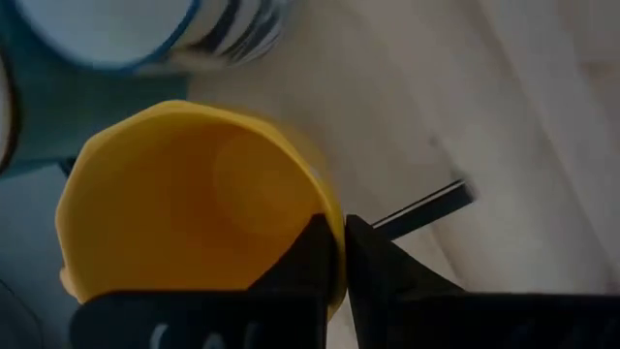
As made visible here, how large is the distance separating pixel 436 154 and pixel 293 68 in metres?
0.176

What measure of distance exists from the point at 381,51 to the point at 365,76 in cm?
2.7

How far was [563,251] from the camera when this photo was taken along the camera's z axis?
1.045 ft

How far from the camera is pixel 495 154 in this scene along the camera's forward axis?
12.25 inches

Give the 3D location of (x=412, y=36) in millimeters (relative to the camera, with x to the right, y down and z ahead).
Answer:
(97, -137, 302)

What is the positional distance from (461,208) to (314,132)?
177mm

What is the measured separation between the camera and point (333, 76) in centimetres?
32.8

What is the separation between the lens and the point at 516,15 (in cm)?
28.0

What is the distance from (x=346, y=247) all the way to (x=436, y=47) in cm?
27.6

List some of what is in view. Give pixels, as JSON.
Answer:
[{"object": "orange mug", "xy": [194, 203]}]

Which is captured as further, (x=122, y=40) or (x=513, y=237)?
(x=513, y=237)

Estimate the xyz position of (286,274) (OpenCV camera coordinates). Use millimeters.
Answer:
(-5, 20, 65)

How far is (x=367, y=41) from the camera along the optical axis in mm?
312

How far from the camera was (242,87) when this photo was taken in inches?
13.90

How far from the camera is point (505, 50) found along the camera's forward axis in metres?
0.288

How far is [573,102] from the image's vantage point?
0.936 feet

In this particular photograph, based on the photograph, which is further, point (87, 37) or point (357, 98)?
point (357, 98)

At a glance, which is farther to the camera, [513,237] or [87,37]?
[513,237]
